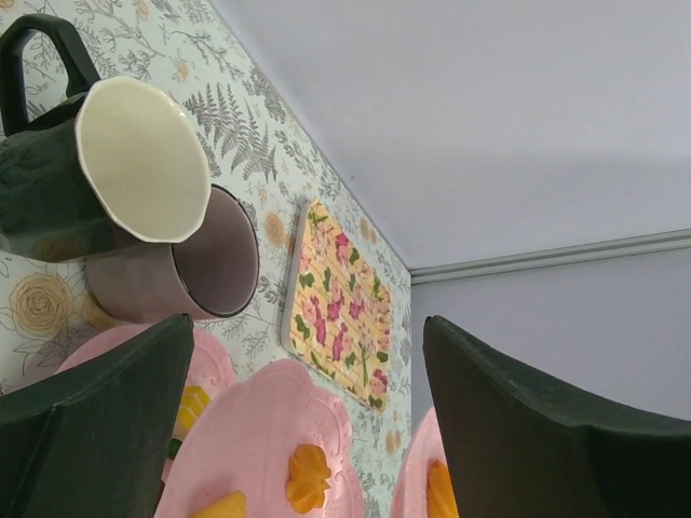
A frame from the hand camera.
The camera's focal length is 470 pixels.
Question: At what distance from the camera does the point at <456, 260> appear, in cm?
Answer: 100.8 centimetres

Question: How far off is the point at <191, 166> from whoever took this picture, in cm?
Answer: 25.6 centimetres

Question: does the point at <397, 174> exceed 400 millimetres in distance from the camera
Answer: yes

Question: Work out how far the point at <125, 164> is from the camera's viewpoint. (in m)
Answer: 0.254 metres

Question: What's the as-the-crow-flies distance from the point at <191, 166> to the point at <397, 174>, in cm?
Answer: 54.0 centimetres

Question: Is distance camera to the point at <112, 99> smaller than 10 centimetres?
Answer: no

